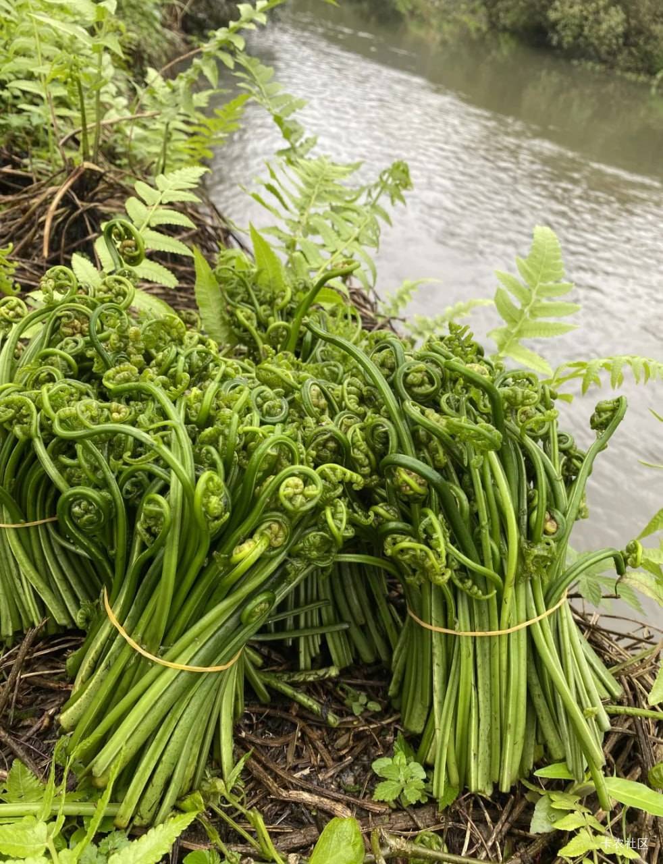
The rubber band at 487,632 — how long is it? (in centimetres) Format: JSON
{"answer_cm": 7.3}
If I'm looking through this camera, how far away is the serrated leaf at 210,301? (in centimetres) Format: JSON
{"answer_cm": 61.3}
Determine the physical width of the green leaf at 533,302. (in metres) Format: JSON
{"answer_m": 0.063}
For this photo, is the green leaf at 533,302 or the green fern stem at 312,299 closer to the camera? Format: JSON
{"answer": "green fern stem"}
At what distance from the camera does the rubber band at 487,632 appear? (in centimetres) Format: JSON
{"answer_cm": 45.4}
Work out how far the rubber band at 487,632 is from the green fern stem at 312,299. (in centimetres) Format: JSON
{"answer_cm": 23.9}
